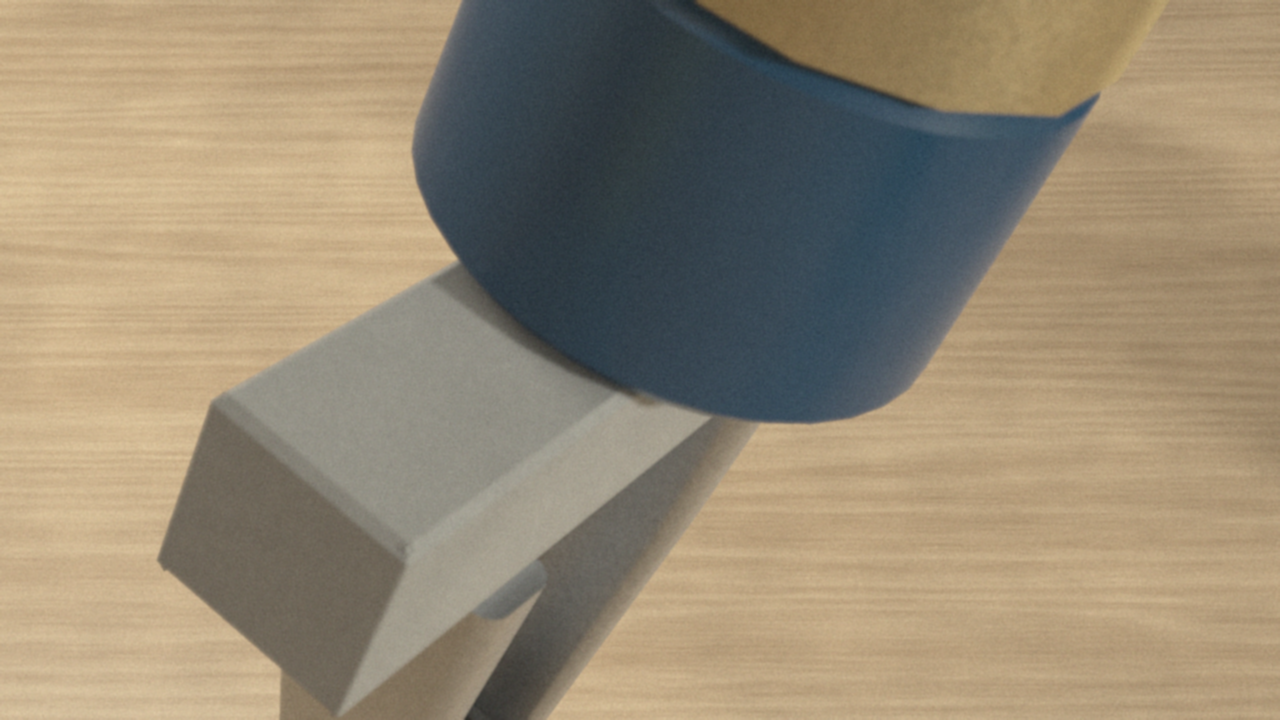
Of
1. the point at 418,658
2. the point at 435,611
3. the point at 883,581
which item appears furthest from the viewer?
the point at 883,581

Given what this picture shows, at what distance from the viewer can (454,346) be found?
8.18 inches

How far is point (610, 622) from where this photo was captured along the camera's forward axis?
11.72 inches

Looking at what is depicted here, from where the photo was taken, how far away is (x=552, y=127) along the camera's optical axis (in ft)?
0.653

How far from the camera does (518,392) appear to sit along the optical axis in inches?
8.12

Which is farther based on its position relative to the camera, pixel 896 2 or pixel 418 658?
pixel 418 658

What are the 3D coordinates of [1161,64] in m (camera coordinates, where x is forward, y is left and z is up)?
(0.624, -0.164, 0.093)

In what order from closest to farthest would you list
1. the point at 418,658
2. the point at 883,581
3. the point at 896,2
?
the point at 896,2 → the point at 418,658 → the point at 883,581

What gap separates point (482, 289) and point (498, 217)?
0.012 m

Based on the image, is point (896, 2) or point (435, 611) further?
point (435, 611)

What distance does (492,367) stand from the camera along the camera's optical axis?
20.8cm

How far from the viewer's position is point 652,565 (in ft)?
0.963

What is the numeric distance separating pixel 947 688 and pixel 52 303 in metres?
0.271

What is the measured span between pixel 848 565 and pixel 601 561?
0.640ft

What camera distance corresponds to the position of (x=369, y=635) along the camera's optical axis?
0.625 feet

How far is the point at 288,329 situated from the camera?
54.5cm

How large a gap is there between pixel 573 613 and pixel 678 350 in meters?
0.102

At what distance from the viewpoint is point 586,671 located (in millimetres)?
459

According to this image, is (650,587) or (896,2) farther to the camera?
(650,587)

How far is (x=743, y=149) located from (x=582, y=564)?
0.391ft

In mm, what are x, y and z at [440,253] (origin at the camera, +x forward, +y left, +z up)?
(566, 57, 30)

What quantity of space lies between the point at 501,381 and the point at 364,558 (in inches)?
1.11

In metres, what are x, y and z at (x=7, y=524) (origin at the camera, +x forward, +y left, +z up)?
(0.496, 0.158, -0.041)
